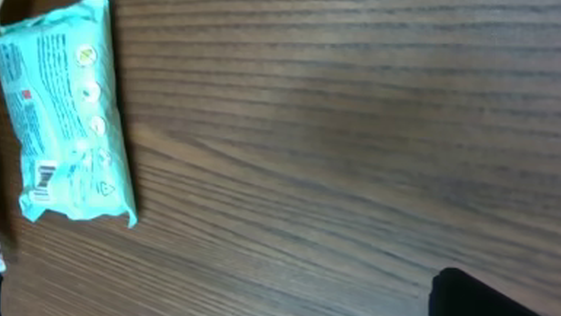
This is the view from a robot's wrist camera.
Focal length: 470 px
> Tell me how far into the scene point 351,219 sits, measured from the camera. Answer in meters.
0.241
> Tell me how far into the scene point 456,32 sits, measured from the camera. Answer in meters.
0.206
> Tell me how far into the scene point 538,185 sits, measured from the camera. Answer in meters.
0.213
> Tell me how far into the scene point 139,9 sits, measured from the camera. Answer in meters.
0.247
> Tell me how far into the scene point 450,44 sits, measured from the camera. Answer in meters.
0.208
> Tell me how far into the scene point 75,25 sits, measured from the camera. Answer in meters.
0.237
